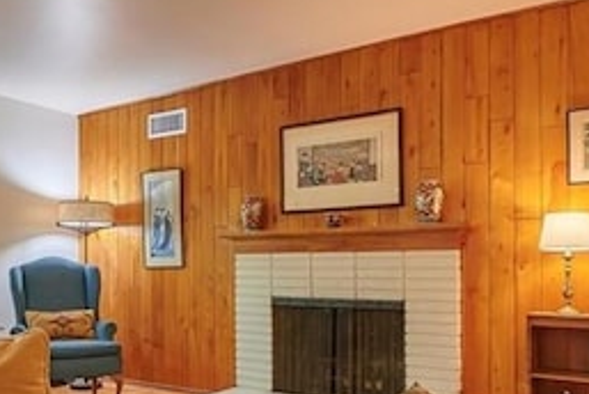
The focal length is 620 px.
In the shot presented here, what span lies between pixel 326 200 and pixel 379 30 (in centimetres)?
109

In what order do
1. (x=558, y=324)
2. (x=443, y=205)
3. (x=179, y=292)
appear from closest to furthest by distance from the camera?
(x=558, y=324)
(x=443, y=205)
(x=179, y=292)

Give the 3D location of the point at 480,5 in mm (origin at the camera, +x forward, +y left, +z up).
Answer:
(3770, -945, 1006)

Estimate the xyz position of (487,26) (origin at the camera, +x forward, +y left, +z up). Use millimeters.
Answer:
(3970, -1037, 943)

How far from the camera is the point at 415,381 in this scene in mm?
3825

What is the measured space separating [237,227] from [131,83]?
1.38 m

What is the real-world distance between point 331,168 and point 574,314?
1.70 m

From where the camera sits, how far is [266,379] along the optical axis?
428 cm

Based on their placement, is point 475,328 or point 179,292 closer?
point 475,328

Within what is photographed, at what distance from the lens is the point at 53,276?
444 centimetres

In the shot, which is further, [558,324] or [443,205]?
[443,205]

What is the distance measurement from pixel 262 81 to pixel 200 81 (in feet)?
1.64

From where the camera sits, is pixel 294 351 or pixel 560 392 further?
pixel 294 351

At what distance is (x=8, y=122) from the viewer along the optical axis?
4.84m

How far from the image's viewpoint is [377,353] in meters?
3.99

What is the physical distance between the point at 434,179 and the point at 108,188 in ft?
9.08

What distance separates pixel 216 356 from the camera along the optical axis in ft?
15.2

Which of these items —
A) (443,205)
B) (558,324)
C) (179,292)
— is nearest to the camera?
(558,324)

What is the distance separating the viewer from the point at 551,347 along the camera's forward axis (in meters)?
3.60

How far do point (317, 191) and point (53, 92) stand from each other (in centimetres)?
227

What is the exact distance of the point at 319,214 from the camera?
4360 millimetres

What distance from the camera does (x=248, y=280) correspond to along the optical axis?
4440 millimetres

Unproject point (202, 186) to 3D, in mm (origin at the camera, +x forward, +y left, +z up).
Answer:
(4826, 746, 70)
